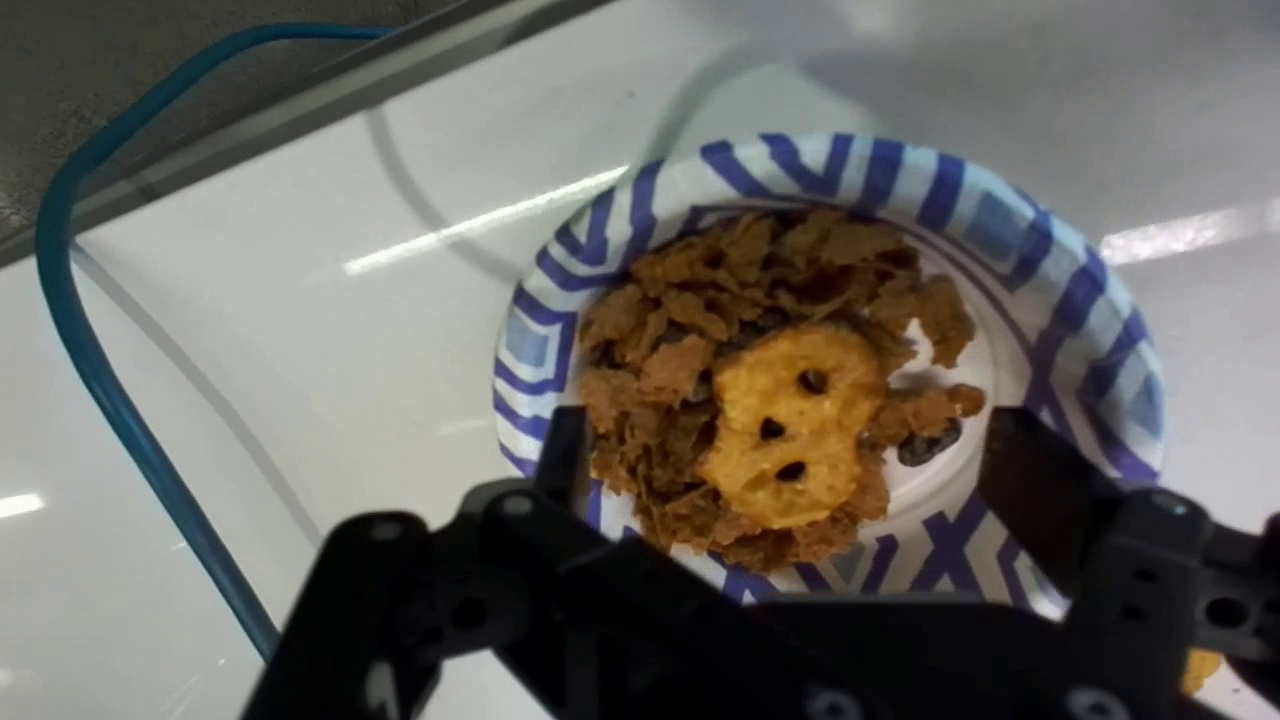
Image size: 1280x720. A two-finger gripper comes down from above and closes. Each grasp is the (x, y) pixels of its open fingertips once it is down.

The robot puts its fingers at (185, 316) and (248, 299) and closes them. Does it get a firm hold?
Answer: No

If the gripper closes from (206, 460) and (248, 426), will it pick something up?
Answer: Yes

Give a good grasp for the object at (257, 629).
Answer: [[182, 422], [229, 398]]

